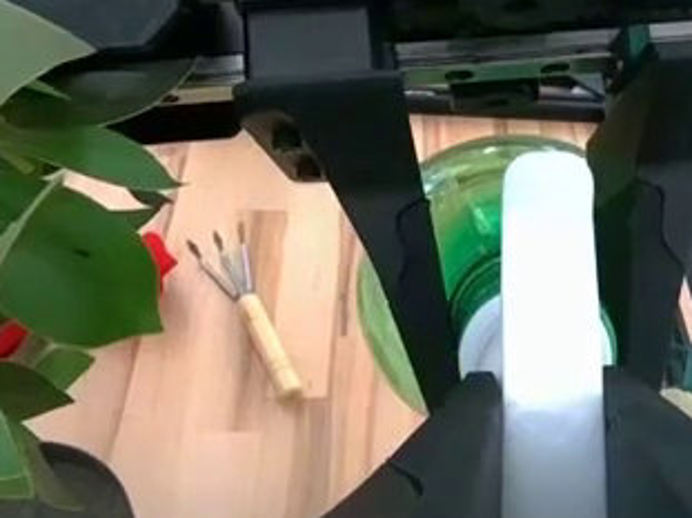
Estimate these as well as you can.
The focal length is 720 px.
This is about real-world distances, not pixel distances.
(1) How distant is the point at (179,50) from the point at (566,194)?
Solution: Straight line: 3.1 inches.
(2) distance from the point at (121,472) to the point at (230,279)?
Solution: Looks like 6.4 inches.
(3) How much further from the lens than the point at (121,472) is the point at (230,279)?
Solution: Approximately 3.7 inches.
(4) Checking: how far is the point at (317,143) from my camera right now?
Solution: About 5.3 inches.
